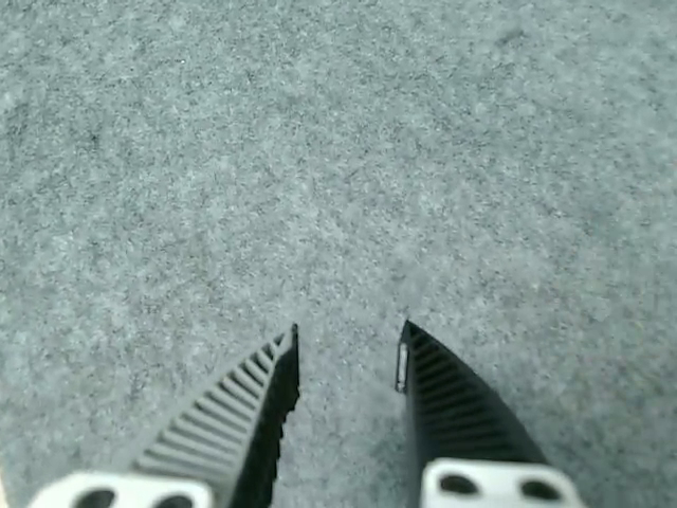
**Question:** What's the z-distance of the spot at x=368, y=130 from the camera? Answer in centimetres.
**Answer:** It's 22.3 cm away.

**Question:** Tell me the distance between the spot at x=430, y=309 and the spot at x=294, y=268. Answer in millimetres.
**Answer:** About 58 mm, straight-line.

